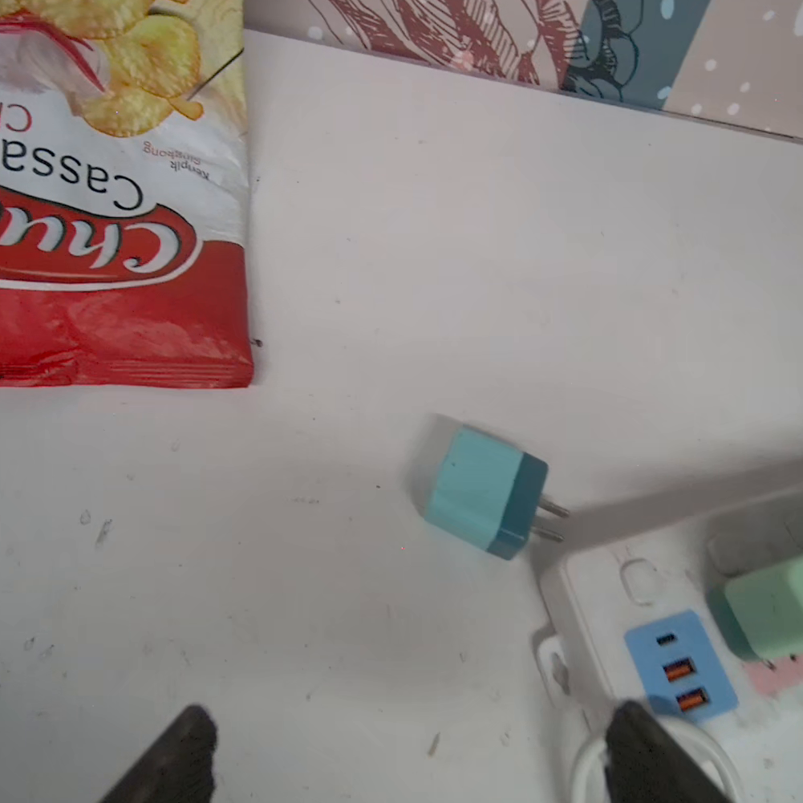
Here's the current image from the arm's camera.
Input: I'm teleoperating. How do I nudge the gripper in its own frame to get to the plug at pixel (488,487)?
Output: 3.7 centimetres to the right, then 4.0 centimetres down, then 13.4 centimetres forward
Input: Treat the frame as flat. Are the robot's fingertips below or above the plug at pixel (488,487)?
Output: below
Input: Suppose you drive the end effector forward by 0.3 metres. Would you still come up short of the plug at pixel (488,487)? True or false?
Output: false
